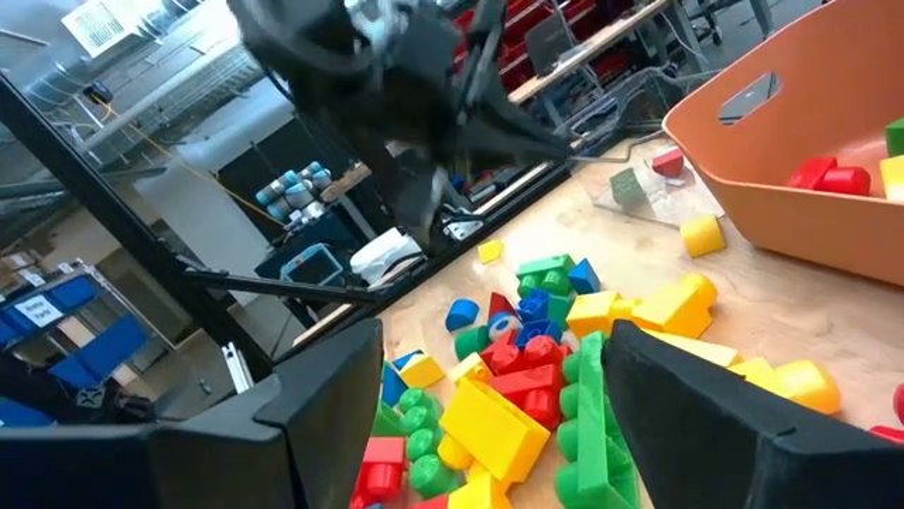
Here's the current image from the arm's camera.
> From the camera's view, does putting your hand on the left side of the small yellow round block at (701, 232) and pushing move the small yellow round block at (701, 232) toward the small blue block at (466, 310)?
no
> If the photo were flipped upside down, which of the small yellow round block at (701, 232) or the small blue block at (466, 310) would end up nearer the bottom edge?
the small yellow round block
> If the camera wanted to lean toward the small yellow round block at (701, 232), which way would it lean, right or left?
right
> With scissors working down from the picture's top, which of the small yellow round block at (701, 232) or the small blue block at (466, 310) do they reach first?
the small yellow round block
